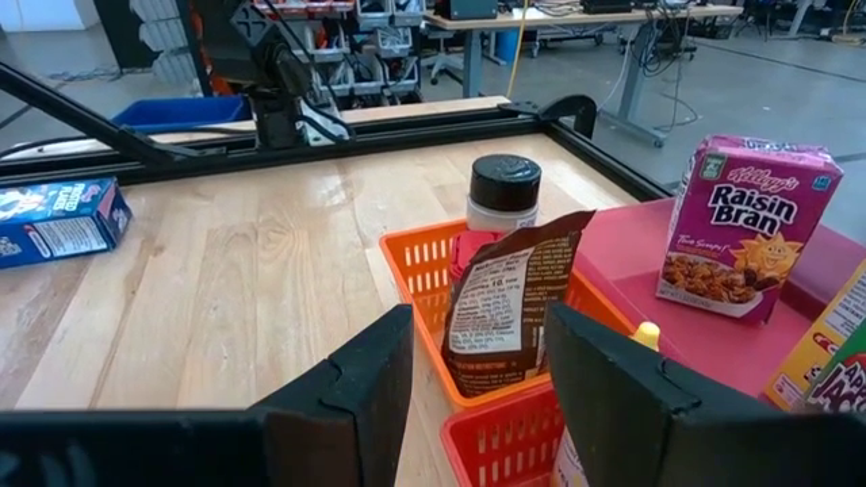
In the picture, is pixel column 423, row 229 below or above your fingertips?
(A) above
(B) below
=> (A)
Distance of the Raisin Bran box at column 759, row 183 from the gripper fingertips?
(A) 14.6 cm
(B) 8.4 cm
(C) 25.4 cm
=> (C)
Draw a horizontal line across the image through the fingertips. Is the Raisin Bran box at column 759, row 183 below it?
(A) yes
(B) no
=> (B)
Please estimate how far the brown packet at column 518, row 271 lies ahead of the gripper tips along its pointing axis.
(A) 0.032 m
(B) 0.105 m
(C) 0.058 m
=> (B)
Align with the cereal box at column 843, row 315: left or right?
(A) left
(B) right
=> (B)
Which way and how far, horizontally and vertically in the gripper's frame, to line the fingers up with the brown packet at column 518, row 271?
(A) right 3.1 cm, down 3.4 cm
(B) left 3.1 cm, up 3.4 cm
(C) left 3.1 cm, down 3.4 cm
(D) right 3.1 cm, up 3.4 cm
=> (A)
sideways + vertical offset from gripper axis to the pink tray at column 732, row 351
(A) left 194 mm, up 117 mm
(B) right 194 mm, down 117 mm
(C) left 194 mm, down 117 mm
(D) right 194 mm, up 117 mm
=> (B)
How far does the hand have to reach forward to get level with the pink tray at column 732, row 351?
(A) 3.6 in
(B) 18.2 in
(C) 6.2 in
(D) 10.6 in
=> (C)
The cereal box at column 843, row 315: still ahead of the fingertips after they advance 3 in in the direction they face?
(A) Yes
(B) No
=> (A)
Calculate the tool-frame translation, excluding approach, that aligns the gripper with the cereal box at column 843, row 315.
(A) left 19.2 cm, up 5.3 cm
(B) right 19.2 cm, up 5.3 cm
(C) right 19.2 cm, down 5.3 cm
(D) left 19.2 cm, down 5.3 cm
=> (C)
